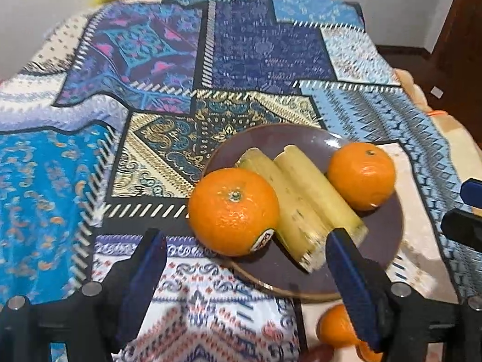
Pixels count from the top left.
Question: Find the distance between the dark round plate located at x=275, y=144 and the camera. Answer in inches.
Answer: approximately 11.8 inches

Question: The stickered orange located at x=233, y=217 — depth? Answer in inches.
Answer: approximately 7.0 inches

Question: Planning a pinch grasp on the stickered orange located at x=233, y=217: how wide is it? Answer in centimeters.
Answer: approximately 6.3 centimeters

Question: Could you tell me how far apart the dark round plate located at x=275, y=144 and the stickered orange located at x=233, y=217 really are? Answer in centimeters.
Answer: approximately 13.7 centimeters

